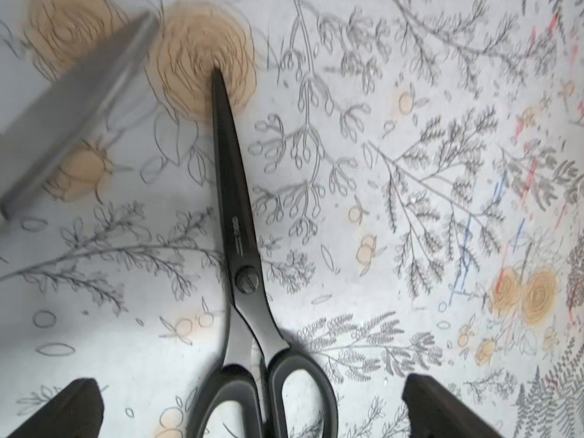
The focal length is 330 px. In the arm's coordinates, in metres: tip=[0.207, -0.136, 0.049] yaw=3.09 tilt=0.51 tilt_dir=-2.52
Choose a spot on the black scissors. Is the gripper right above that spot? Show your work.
Black scissors: pixel (228, 384)
Where the gripper would land: (204, 322)
Error right in the picture ≈ 0.007 m
Error up in the picture ≈ -0.023 m
Picture right, in the arm's axes = (cos(yaw), sin(yaw)) = (cos(3.09), sin(3.09)) = (-0.999, 0.052)
Picture up, in the arm's axes = (-sin(yaw), cos(yaw)) = (-0.052, -0.999)
Move = error right * picture right + error up * picture up = 0.007 * (-0.999, 0.052) + (-0.023) * (-0.052, -0.999) = (-0.006, 0.023) m
New position = tip + move = (0.207, -0.136) + (-0.006, 0.023) = (0.201, -0.113) m
Distance to move = sqrt((-0.006)^2 + 0.023^2) = 0.024 m
Lined up (within 0.02 m)? 0.024 >= 0.02, so no
